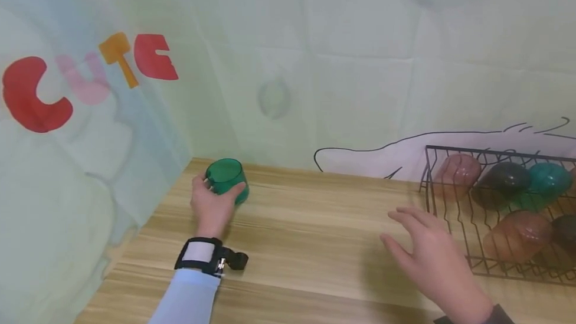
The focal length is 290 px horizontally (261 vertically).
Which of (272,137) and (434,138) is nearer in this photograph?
(434,138)

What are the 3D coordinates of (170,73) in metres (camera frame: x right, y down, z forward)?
(-0.224, -0.189, 0.584)

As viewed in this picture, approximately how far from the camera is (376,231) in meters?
0.586

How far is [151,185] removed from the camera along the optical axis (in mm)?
646

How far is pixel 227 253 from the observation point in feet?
1.643

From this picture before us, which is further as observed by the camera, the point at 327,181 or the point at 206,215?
the point at 327,181

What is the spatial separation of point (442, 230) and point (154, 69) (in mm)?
582

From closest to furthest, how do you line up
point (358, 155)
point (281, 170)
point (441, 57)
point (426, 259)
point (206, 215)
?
point (426, 259)
point (441, 57)
point (206, 215)
point (358, 155)
point (281, 170)

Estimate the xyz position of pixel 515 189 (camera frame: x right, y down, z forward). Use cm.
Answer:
(42.2, 5.8, 49.2)

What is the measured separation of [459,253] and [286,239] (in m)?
0.327

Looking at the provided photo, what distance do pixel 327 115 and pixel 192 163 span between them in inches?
15.68

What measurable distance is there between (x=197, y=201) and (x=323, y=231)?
0.253 m

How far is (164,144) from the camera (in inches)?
26.05

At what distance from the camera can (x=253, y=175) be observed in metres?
0.711

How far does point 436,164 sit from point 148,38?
61.5 cm

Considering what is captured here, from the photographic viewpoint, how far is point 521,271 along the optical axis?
0.439 m

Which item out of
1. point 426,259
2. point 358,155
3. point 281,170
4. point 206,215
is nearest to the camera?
point 426,259

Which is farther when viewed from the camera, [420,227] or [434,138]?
[434,138]

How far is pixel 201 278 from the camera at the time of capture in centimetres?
44.6

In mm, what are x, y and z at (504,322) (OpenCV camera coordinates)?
(249, 206, 311)

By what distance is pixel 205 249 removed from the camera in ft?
1.557

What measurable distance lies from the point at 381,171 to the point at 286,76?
331 mm

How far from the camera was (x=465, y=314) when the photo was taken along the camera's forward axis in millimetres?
315
